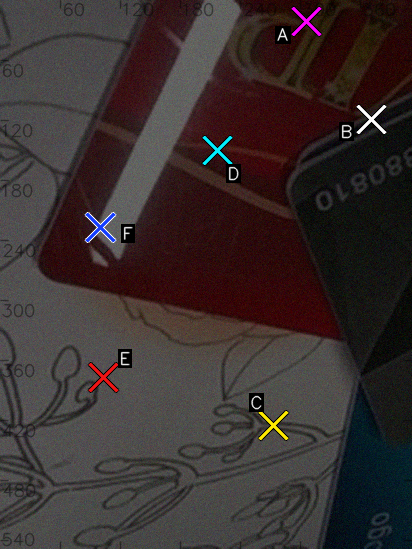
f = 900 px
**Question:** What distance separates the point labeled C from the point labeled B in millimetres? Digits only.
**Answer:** 48

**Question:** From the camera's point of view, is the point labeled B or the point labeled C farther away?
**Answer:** point labeled C

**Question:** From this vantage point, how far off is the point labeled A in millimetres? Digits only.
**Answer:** 89

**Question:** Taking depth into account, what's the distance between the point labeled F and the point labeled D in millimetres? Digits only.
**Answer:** 15

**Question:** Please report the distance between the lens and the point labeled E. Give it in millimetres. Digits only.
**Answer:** 110

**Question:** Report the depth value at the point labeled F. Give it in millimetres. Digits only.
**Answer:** 97

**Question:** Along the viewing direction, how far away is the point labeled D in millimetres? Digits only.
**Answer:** 95

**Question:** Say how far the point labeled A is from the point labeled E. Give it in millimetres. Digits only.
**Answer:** 49

